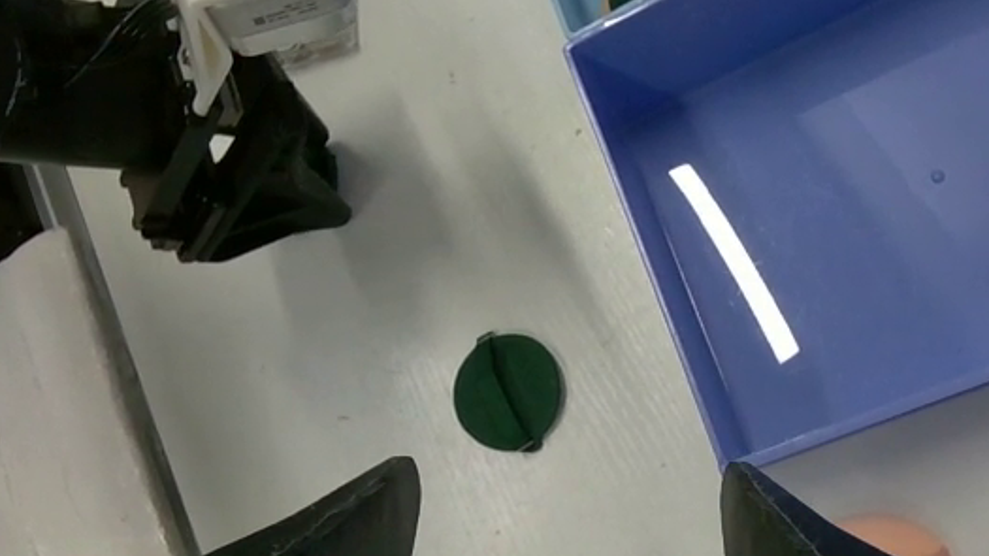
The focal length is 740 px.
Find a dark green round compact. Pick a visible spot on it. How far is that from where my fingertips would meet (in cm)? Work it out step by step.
Where the fingertips would meet: pixel (565, 478), depth ≈ 14.9 cm
Dark green round compact: pixel (509, 389), depth ≈ 33.6 cm
Ahead = object depth - fingertip depth = 33.6 - 14.9 = 18.7 cm
Right of the fingertips ≈ -3.3 cm
Down from the fingertips ≈ -1.6 cm
Total distance = √(ahead² + right² + down²) = √(18.7² + (-3.3)² + (-1.6)²) = 19.1 cm
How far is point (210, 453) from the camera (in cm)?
39.1
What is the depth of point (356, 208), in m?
0.378
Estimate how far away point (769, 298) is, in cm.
30.5
